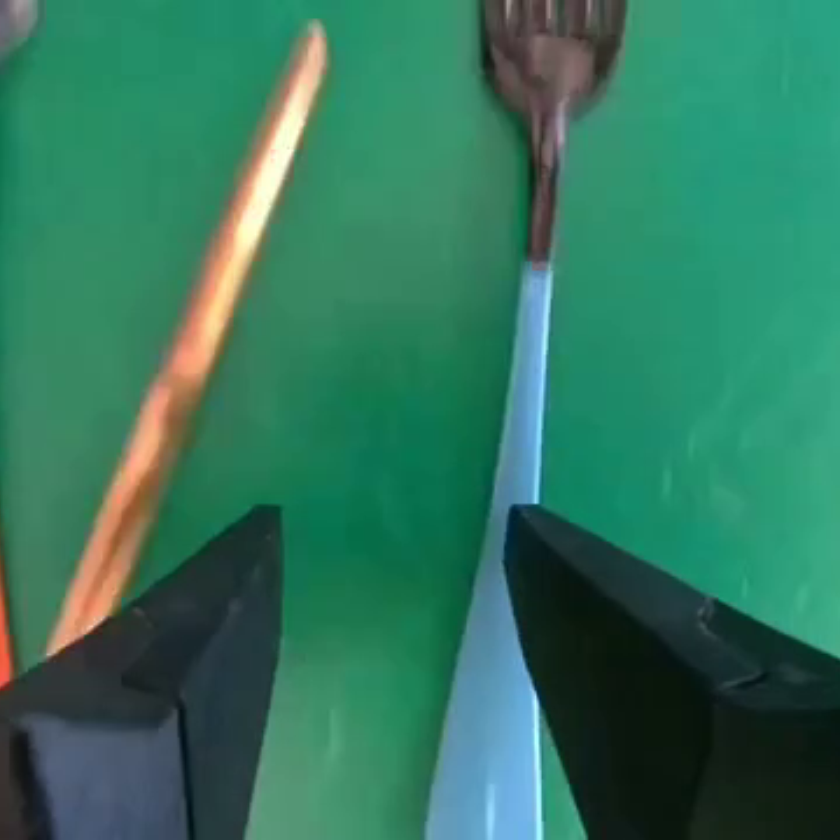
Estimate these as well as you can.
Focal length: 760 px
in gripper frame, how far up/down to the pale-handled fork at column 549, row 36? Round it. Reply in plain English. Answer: Go 0.07 meters up.
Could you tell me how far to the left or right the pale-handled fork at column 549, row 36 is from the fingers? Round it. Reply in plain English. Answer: 0.02 meters to the right, more or less.
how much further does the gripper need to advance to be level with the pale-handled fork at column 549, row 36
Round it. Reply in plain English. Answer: 0.04 meters from the fingertips.
